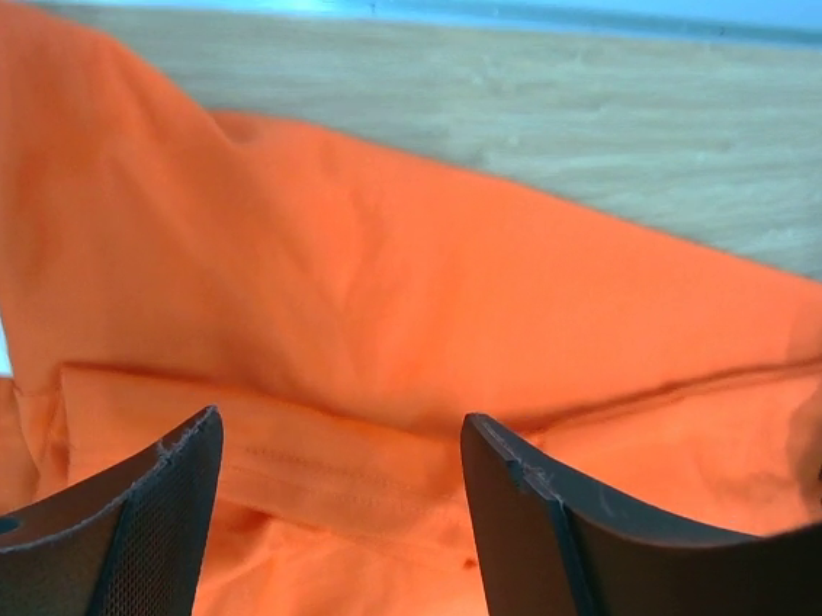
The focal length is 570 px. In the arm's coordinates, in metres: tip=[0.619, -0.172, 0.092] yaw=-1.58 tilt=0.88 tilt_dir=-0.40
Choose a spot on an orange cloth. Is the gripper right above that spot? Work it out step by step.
Orange cloth: at (310, 279)
Going straight down, the gripper lands at: (271, 388)
Error right in the picture ≈ 0.015 m
Error up in the picture ≈ 0.039 m
Picture right, in the arm's axes = (cos(yaw), sin(yaw)) = (cos(-1.58), sin(-1.58)) = (-0.009, -1.000)
Picture up, in the arm's axes = (-sin(yaw), cos(yaw)) = (1.000, -0.009)
Move = error right × picture right + error up × picture up = 0.015 × (-0.009, -1.000) + 0.039 × (1.000, -0.009) = (0.039, -0.015) m
Goal = tip + move = (0.619, -0.172) + (0.039, -0.015) = (0.658, -0.187) m
Length of the move = √(0.039² + (-0.015)²) = 0.042 m
Lined up (within 0.02 m)? 0.042 ≥ 0.02, so no
